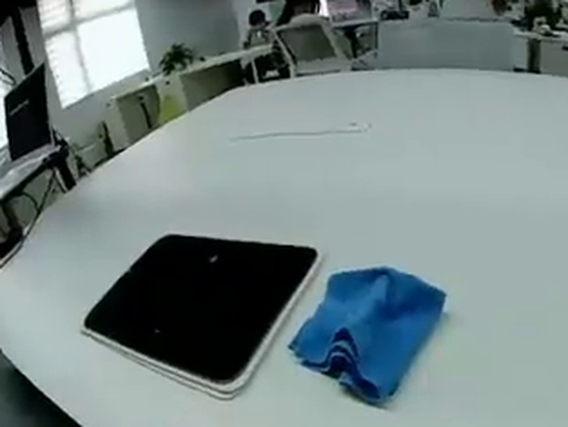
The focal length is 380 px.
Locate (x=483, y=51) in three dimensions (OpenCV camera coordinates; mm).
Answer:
(583, -538, 1007)

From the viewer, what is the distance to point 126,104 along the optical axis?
463.7cm

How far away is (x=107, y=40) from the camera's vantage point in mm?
4405

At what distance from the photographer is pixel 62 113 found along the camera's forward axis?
13.878 feet

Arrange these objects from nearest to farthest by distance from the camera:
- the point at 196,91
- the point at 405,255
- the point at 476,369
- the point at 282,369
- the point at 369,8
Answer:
1. the point at 476,369
2. the point at 282,369
3. the point at 405,255
4. the point at 369,8
5. the point at 196,91

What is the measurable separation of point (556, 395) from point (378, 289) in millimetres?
142

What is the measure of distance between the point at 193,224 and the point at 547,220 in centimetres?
41.1

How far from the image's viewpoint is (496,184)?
395 mm

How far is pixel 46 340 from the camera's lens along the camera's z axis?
36.1 cm

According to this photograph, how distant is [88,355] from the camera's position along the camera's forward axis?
319mm

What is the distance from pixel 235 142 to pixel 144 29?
4.986 m

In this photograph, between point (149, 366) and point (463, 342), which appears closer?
point (463, 342)

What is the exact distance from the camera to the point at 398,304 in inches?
9.87

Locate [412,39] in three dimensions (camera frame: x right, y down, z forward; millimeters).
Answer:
(385, -590, 1117)

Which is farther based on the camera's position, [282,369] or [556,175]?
[556,175]

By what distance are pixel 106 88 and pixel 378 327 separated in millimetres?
5343

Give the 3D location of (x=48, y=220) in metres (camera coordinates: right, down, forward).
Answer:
(-0.536, -0.010, 0.742)

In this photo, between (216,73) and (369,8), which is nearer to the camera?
(369,8)

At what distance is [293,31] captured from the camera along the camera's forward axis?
7.045ft

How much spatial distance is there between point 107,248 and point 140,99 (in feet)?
15.999

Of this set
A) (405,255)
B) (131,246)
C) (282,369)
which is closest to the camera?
(282,369)

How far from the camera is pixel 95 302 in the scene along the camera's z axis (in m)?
0.393

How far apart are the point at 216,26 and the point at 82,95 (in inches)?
85.88
